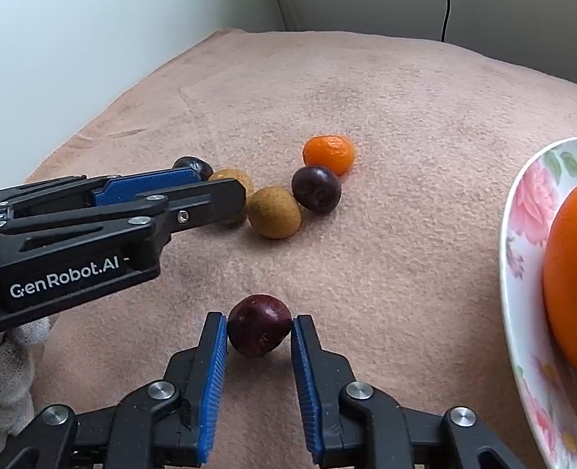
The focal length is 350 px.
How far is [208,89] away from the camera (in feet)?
0.970

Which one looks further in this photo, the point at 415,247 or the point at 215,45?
the point at 215,45

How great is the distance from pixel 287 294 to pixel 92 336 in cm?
10.7

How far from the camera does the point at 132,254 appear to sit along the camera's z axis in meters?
0.091

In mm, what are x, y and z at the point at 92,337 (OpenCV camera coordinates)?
(-102, 55, 156)

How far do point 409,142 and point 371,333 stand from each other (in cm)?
11.8

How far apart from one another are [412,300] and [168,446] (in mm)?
108

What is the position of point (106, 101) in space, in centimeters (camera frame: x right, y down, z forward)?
(-19.5, -14.7, 32.0)

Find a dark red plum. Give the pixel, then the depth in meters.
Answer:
[260, 326], 0.116 meters

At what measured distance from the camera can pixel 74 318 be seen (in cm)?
16.6

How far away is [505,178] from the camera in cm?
15.8

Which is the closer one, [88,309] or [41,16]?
[88,309]

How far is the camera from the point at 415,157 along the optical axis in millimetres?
183

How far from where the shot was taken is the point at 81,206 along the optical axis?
0.145 m

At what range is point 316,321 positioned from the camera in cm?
13.8

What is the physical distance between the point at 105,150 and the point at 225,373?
0.242m

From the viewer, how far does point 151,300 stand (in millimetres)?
164

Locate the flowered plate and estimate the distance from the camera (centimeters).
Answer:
(517,219), 11.0 centimeters

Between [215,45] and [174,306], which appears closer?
[174,306]
